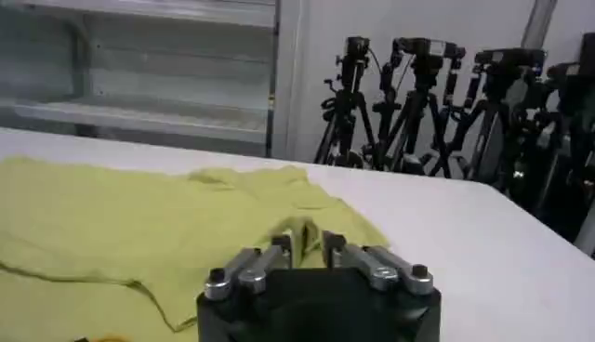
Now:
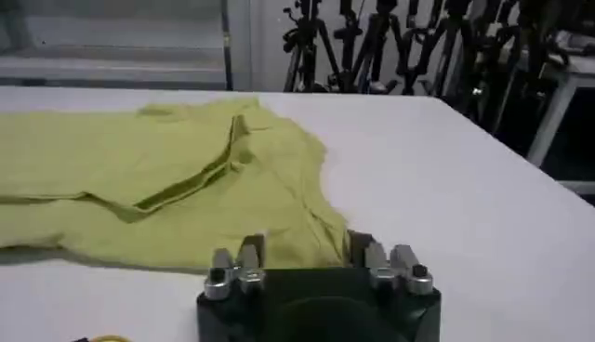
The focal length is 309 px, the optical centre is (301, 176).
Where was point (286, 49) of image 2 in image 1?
[326, 118]
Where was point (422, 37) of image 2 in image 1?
[458, 115]
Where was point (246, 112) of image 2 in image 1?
[296, 187]
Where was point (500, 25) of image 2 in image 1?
[538, 110]
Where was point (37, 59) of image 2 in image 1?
[94, 107]
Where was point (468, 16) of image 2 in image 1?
[506, 100]
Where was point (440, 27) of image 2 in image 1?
[477, 108]
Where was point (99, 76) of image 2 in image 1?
[145, 127]
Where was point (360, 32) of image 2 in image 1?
[398, 107]
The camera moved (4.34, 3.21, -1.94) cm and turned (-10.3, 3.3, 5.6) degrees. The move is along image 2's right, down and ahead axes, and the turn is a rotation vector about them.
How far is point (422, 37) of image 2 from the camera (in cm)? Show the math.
Same point in image 1: (458, 115)
Lens distortion: small
Corrected for the turn = (458, 115) rotated by (10.3, -3.3, -5.6) degrees = (435, 42)
Shift in x = 435 - 422 = 13 px
Pixels from centre = 435 - 301 = 134 px
Depth = (focal length * move right - pixels from centre * move ahead) / shift = (309 * 4.34 - 134 * (-1.94)) / 13 = (1341.06 - (-259.96)) / 13 = 1601.02 / 13 = 123.2 cm
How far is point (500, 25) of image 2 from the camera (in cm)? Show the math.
Same point in image 1: (538, 110)
Lens distortion: small
Corrected for the turn = (538, 110) rotated by (10.3, -3.3, -5.6) degrees = (514, 30)
Shift in x = 514 - 500 = 14 px
Pixels from centre = 514 - 301 = 213 px
Depth = (focal length * move right - pixels from centre * move ahead) / shift = (309 * 4.34 - 213 * (-1.94)) / 14 = (1341.06 - (-413.22)) / 14 = 1754.28 / 14 = 125.3 cm
